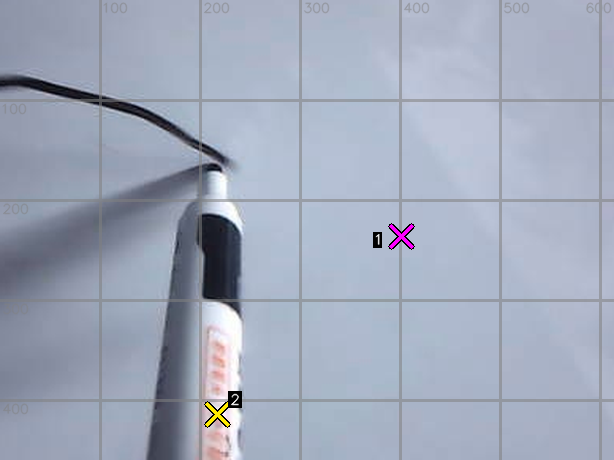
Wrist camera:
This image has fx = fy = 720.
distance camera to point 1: 19.6 centimetres
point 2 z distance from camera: 9.7 centimetres
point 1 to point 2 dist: 10.8 centimetres
